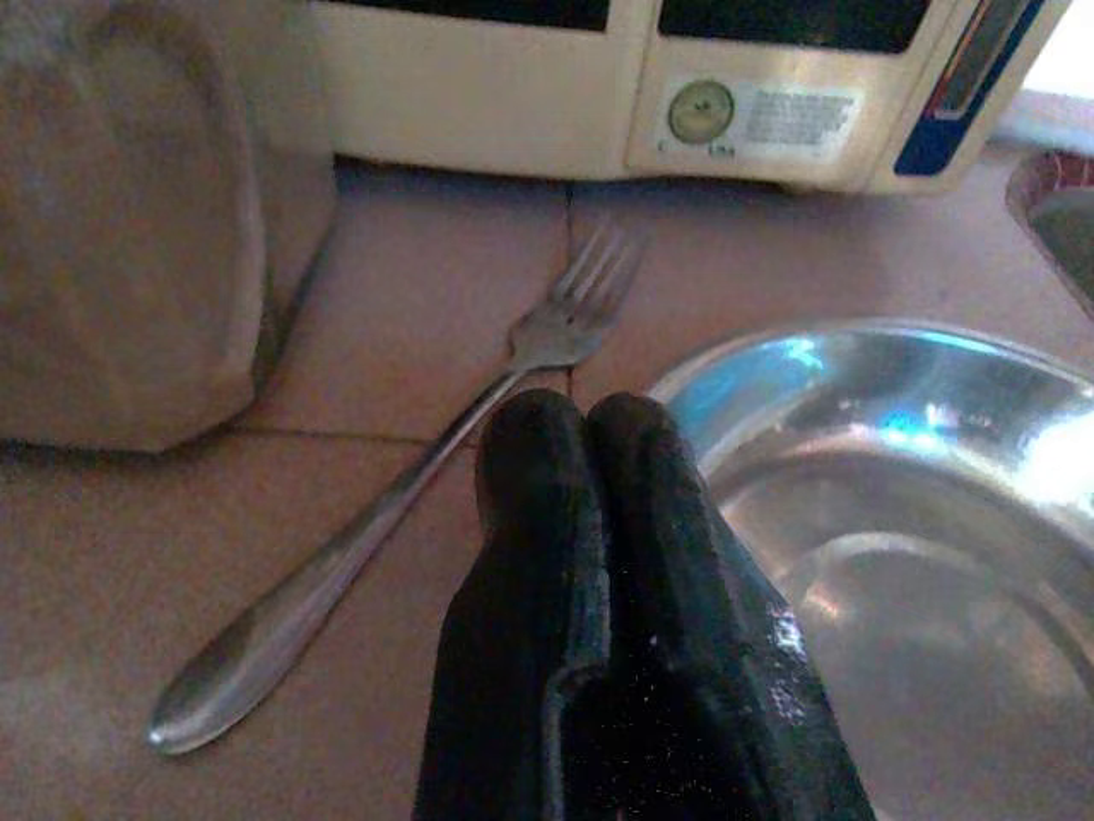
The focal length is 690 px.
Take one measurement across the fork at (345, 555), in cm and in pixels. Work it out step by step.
True span ≈ 18.7 cm
Endpoints: (161, 752), (639, 243)
Span in pixels = √((639 - 161)² + (752 - 243)²) = 698 px
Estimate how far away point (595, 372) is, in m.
0.192
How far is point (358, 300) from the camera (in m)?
0.199
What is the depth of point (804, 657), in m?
0.062
